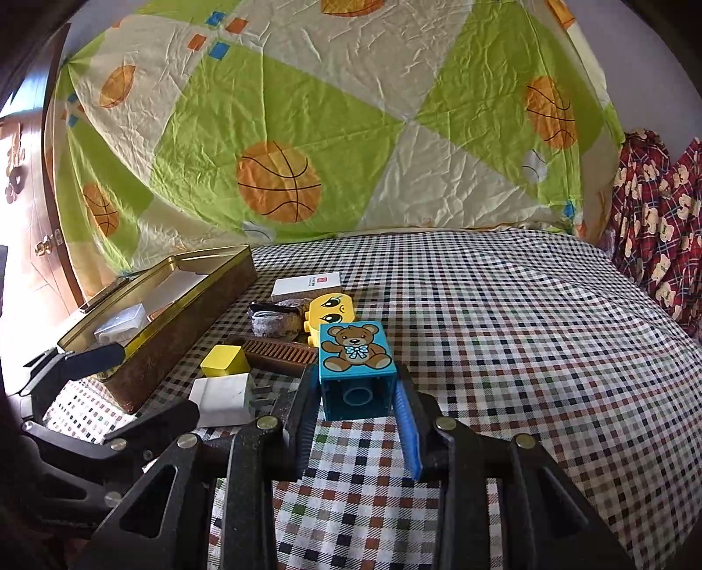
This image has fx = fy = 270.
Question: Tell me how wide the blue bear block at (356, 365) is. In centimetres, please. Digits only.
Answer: 3.1

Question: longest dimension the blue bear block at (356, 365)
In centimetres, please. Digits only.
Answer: 4.6

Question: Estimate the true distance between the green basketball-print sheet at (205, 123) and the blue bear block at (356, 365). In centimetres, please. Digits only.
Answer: 51.5

